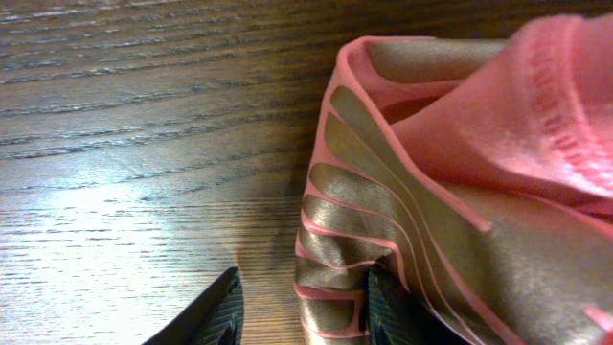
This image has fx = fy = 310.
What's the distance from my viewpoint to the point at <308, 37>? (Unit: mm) 65mm
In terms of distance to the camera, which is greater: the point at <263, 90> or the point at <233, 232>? the point at <233, 232>
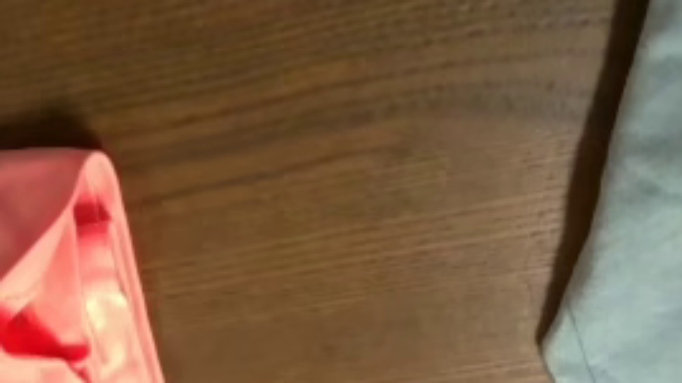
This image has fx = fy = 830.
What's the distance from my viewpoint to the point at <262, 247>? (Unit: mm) 222mm
